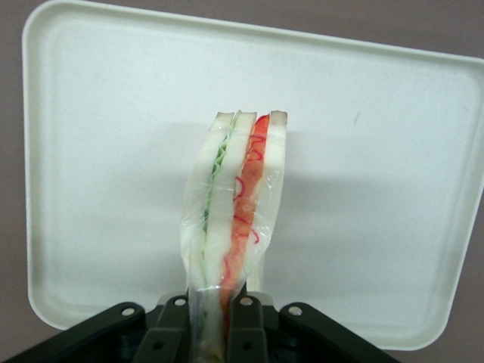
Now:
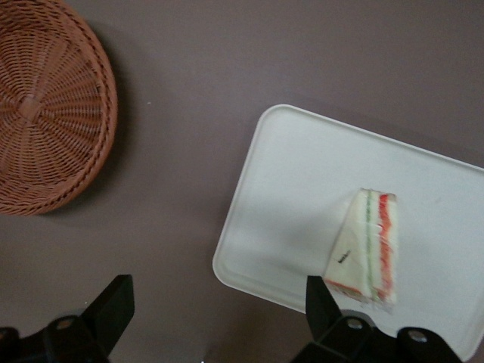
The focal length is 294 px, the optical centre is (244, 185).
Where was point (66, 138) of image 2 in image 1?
out of view
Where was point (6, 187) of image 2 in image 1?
out of view
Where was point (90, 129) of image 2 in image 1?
out of view
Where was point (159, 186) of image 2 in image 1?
out of view
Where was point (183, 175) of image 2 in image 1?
out of view
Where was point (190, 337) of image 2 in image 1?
out of view
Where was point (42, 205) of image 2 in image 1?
out of view
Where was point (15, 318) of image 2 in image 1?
out of view
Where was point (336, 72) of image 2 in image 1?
out of view
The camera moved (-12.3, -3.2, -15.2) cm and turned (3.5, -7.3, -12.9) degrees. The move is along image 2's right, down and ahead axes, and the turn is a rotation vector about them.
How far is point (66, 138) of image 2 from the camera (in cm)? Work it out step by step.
Match in image 1: out of view, so can't triangulate
Depth by eye ≈ 41.5 cm
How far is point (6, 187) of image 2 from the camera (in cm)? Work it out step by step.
Match in image 1: out of view, so can't triangulate
Depth by eye ≈ 41.9 cm
